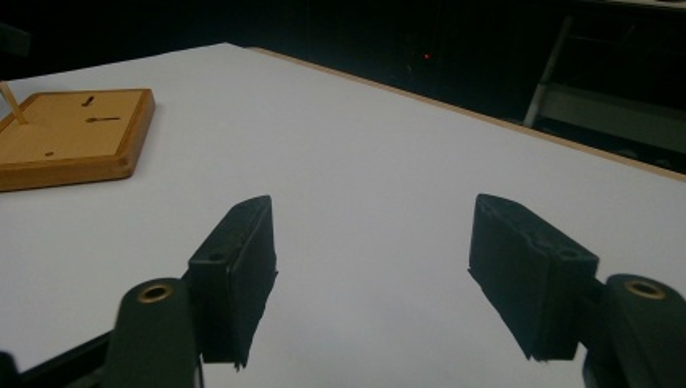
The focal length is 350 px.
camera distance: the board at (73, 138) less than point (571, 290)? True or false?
false
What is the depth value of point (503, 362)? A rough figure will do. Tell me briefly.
Point (503, 362) is at a depth of 0.19 m.
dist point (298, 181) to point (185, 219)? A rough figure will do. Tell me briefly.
distance from point (298, 181) to point (185, 219) is roughly 0.10 m
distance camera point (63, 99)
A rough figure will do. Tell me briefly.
In camera coordinates, point (63, 99) has a depth of 0.38 m.
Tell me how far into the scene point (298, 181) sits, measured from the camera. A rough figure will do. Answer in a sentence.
As far as I can tell, point (298, 181) is 0.32 m from the camera.
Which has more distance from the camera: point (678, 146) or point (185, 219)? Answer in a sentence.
Between point (185, 219) and point (678, 146), the more distant from the lens is point (678, 146).
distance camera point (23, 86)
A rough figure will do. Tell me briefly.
The distance between the lens and point (23, 86) is 0.45 m.
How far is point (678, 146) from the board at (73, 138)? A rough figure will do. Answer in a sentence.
The 3D distance between point (678, 146) and the board at (73, 138) comes to 1.89 m.
